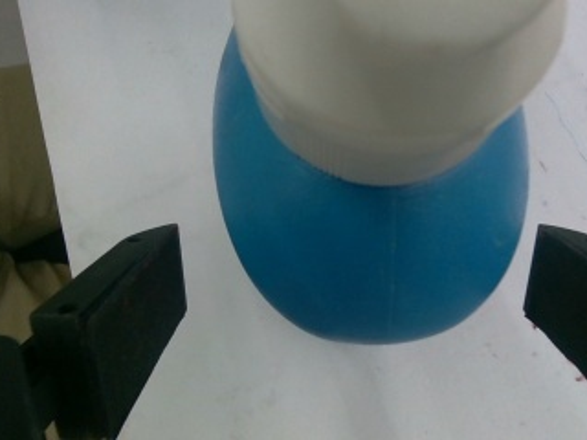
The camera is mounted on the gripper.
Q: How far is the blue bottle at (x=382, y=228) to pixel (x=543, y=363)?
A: Roughly 20.3 cm
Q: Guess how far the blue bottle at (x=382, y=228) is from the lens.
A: Roughly 5.1 cm
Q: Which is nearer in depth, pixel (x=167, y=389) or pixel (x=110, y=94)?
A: Pixel (x=167, y=389)
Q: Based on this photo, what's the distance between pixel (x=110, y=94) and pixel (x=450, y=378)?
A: Roughly 26.2 cm
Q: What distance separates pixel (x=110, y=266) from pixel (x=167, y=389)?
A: Roughly 15.9 cm
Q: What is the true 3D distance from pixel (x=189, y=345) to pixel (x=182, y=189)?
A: Roughly 8.9 cm
